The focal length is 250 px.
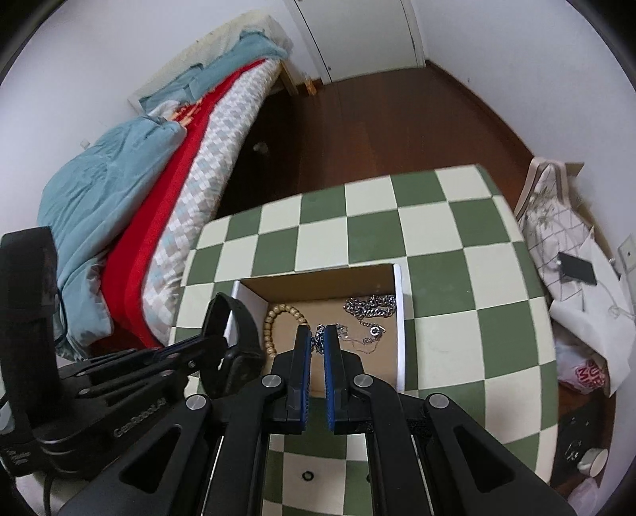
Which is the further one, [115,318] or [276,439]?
[115,318]

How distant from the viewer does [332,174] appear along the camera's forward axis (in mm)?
1040

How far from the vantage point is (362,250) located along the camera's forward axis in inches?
12.23

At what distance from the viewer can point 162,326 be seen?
40.2 centimetres

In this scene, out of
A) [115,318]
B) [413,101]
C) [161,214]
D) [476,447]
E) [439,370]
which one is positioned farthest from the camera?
[413,101]

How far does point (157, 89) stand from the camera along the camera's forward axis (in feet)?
4.514

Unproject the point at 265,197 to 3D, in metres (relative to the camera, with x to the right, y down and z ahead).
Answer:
(-0.241, -0.343, 1.118)

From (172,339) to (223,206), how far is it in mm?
1000

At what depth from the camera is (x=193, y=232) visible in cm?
50.3

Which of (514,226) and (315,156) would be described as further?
(315,156)

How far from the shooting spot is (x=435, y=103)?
107.7 cm

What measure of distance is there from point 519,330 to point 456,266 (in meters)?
0.111

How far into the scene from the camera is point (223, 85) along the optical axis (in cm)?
103.8

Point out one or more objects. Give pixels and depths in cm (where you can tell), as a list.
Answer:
- wooden bead bracelet (272, 324)
- small dark ring (307, 475)
- green-and-cream checkered table (457, 246): 26.6 cm
- thin silver chain (319, 337)
- open cardboard box (398, 318): 19.1 cm

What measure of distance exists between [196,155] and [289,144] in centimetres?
79.7

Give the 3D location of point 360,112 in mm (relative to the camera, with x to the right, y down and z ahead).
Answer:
(265, -943, 1233)

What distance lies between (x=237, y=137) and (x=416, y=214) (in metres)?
0.678

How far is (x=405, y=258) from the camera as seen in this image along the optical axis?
11.22 inches
